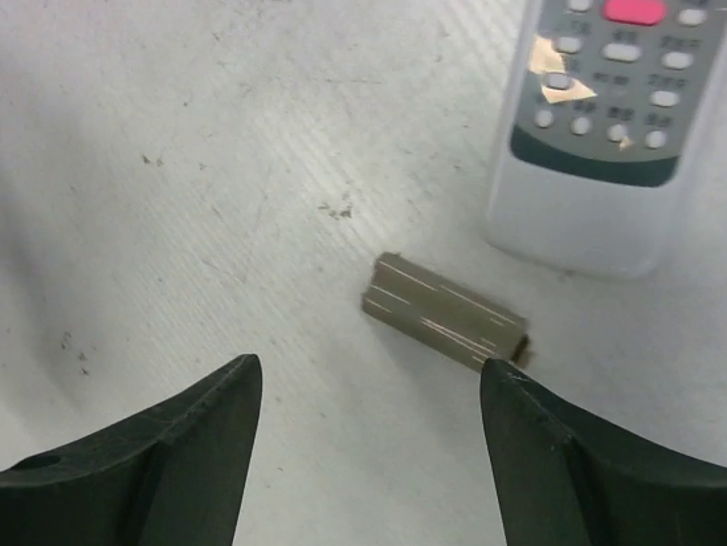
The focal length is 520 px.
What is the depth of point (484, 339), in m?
0.178
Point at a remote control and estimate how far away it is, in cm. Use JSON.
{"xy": [615, 82], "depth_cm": 13.5}
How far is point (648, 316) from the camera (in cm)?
16.4
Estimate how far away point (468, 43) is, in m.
0.159
